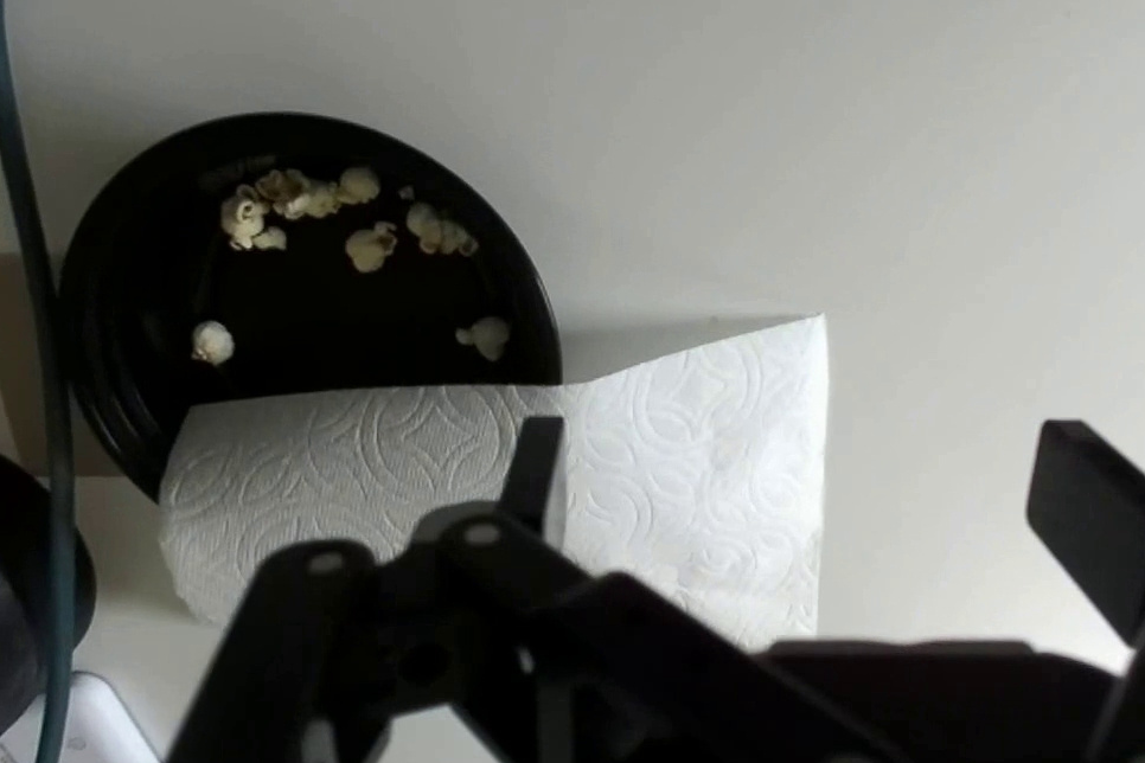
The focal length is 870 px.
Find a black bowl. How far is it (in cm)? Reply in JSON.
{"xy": [337, 328], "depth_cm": 36.0}
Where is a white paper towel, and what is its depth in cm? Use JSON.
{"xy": [696, 429], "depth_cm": 35.3}
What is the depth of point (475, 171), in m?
0.34
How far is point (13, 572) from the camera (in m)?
0.37
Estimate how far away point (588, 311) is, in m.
0.36
